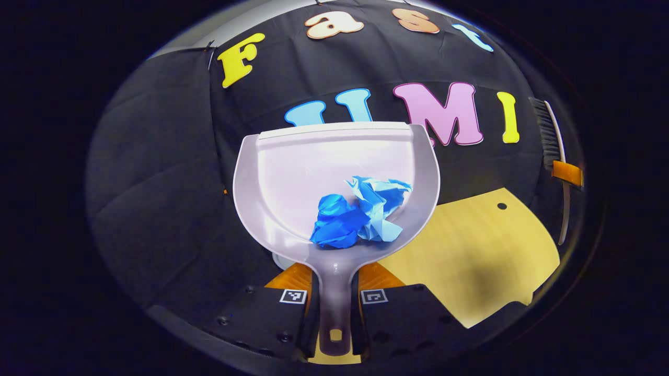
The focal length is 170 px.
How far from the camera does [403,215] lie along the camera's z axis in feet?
0.46

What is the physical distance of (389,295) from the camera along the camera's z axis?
6.7cm

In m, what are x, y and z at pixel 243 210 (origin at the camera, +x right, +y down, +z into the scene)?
(-0.079, 0.019, 0.131)

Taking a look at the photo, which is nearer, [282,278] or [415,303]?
[415,303]

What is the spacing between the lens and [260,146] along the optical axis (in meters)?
0.16

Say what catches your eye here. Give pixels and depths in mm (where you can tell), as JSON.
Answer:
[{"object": "broom", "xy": [553, 141]}, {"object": "pale translucent dustpan", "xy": [292, 172], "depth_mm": 160}, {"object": "light wooden desktop", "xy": [486, 250]}]

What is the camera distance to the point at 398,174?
153 millimetres

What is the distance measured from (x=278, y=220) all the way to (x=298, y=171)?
0.188 ft

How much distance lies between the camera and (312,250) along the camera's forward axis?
0.430 ft

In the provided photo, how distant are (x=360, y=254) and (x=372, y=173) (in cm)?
8.4

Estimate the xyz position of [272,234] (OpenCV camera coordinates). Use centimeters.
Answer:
(-5.4, 4.3, 13.5)

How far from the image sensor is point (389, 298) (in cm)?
6.4

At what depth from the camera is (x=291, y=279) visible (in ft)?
0.30

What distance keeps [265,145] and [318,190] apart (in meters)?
0.08

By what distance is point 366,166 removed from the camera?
0.511 feet

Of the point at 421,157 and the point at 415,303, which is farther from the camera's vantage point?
the point at 421,157

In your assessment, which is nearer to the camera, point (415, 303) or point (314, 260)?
point (415, 303)

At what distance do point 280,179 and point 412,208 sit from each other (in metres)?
0.13
